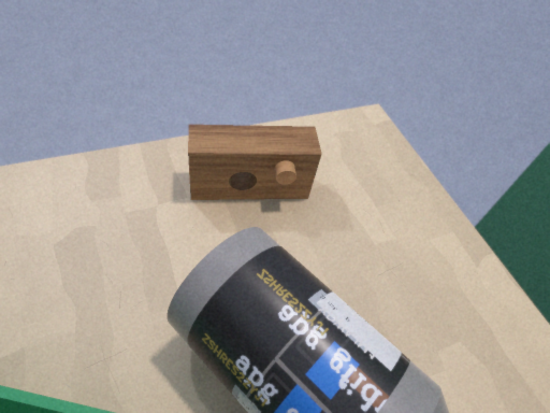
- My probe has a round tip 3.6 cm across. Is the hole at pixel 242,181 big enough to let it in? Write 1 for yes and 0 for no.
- 0
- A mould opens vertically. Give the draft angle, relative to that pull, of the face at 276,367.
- 53°
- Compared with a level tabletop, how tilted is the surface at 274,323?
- 16°
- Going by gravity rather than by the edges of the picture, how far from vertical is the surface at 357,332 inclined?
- 64°
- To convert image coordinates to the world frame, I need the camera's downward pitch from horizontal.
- 52°
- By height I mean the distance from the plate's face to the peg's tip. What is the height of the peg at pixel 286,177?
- 0.9 cm
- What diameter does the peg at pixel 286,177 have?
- 1.3 cm
